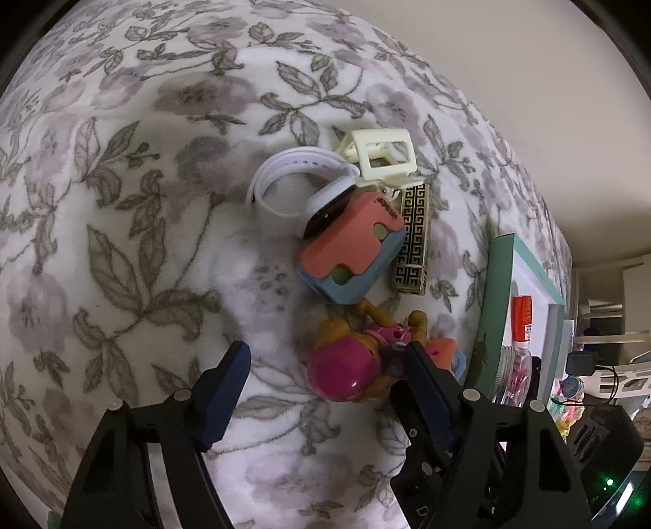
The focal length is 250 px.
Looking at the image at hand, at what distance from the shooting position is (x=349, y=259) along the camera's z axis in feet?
0.437

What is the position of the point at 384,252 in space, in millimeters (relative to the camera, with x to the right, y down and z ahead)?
(35, -16, 144)

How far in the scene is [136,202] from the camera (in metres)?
0.110

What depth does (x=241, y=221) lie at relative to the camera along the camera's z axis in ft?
0.436

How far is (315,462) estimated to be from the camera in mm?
134

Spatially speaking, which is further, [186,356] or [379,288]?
[379,288]

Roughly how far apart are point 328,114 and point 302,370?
7.13 inches

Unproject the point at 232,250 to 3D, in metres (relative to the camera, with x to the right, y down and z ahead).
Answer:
(-0.050, -0.016, 0.130)

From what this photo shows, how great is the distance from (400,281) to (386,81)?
20.1 cm

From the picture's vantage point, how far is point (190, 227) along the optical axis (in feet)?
0.400

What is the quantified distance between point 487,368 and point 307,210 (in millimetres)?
189

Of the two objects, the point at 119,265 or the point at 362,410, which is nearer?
the point at 119,265

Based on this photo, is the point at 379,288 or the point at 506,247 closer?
the point at 379,288

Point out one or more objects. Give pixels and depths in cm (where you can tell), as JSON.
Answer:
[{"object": "pink helmet", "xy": [350, 374], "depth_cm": 10.7}, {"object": "coral-and-blue block", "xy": [350, 248], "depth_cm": 13.4}, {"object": "gold patterned case", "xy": [413, 244], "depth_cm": 15.6}, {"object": "white smartwatch", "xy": [309, 195]}]

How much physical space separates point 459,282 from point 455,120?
202mm

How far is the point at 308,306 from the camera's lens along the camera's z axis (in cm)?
14.3

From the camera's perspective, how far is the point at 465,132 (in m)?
0.230

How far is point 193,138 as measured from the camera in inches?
4.88
